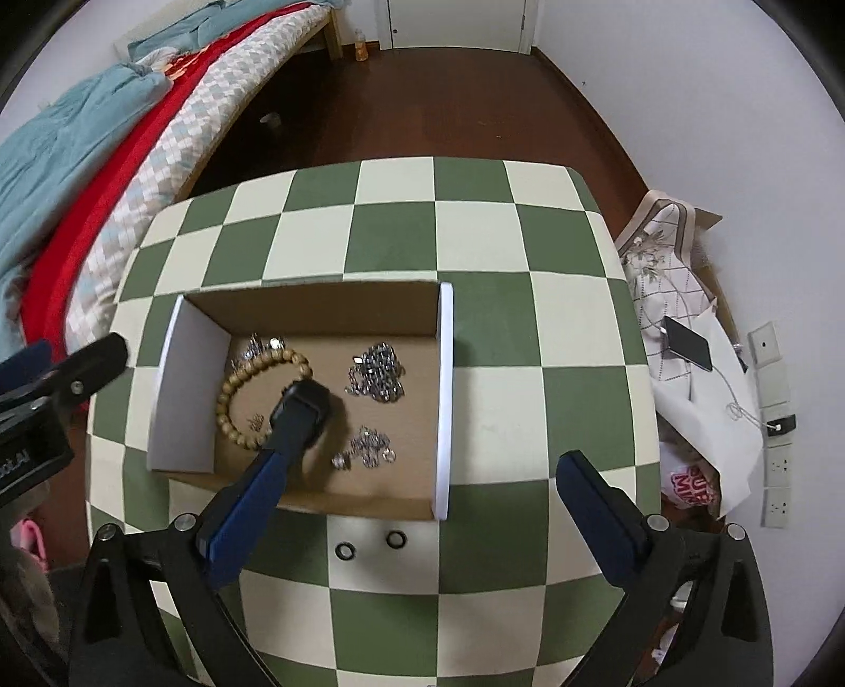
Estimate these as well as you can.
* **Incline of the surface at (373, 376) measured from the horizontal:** 11 degrees
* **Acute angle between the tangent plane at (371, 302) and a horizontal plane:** 87 degrees
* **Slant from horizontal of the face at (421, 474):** 1 degree
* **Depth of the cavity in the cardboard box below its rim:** 0.071 meters
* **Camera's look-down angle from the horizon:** 69 degrees
